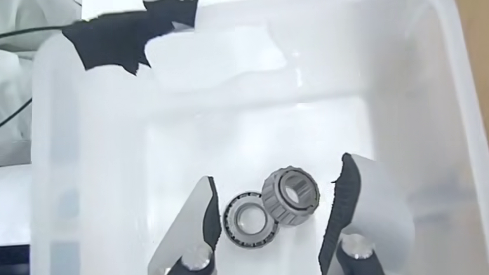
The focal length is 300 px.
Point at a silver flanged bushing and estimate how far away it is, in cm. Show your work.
Position in the image: (291, 195)
Edges: (270, 175), (310, 215)
Size in the image = √((310 − 270)² + (215 − 175)²) = 57 px
Actual size ≈ 3.5 cm
Distance = focal length × actual size ÷ size in the image = 300 × 3.5 ÷ 57 = 18.4 cm
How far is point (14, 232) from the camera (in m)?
0.466
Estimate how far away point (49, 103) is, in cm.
13.9
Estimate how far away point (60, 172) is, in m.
0.141
